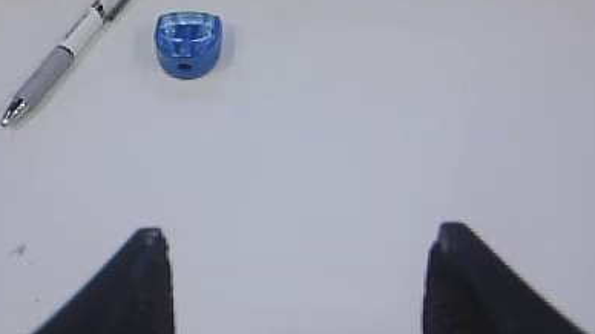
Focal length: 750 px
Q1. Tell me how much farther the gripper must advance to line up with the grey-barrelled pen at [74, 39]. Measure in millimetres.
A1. Roughly 307 millimetres

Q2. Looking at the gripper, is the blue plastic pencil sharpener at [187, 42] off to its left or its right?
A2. Left

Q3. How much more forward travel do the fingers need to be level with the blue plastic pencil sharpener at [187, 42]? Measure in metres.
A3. Roughly 0.292 metres

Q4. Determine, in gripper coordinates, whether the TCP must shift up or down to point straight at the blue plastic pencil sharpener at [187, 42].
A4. Down

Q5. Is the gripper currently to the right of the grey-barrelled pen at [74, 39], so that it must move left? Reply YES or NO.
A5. YES

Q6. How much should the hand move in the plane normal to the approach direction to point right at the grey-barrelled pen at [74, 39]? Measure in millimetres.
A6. Left: 120 millimetres, down: 79 millimetres

